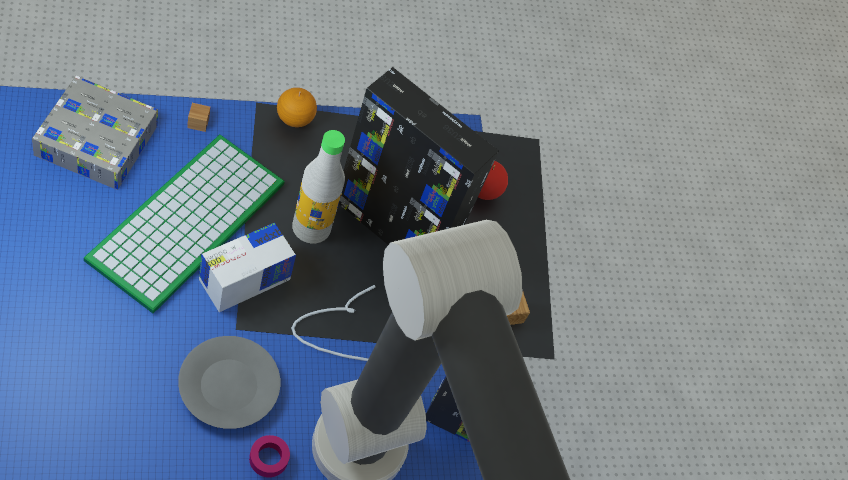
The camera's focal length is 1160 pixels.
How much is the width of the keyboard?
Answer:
Probably around 12 cm.
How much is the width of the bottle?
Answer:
Probably around 6 cm.
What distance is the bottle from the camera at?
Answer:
About 165 cm from the camera.
